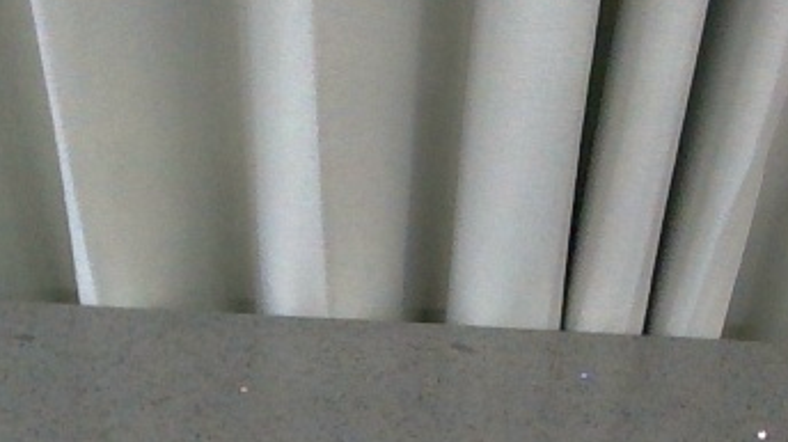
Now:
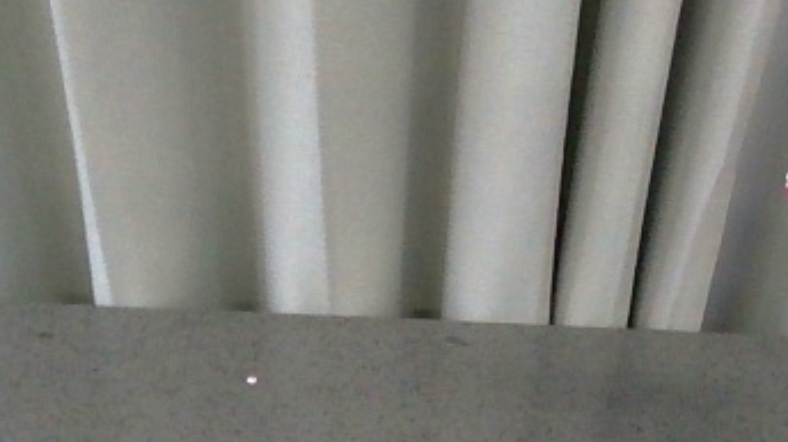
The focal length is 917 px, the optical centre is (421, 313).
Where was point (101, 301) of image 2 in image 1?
[87, 300]
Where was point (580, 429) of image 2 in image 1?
out of view
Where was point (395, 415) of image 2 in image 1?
[396, 430]
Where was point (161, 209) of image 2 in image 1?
[149, 204]
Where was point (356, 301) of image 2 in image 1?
[356, 303]
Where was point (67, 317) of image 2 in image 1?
[50, 317]
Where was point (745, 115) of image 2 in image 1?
[776, 112]
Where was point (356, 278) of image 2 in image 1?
[356, 278]
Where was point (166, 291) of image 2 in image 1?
[154, 291]
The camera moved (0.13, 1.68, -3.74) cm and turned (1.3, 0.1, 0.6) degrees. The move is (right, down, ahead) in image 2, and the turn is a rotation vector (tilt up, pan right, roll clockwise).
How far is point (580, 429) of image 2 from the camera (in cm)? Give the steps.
Same point in image 1: out of view, so can't triangulate
Estimated depth ~ 56.5 cm
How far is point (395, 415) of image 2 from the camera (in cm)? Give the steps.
Same point in image 1: (396, 430)
Lens distortion: small
Corrected for the turn = (396, 430) rotated by (-1.3, -0.1, -0.6) degrees = (396, 451)
Disparity in y = 451 - 415 = 36 px
Pixels from centre = 451 - 313 = 138 px
Depth = (focal length * move down - pixels from centre * move ahead) / disparity = (917 * 1.68 - 138 * (-3.74)) / 36 = (1540.56 - (-516.12)) / 36 = 2056.68 / 36 = 57.1 cm
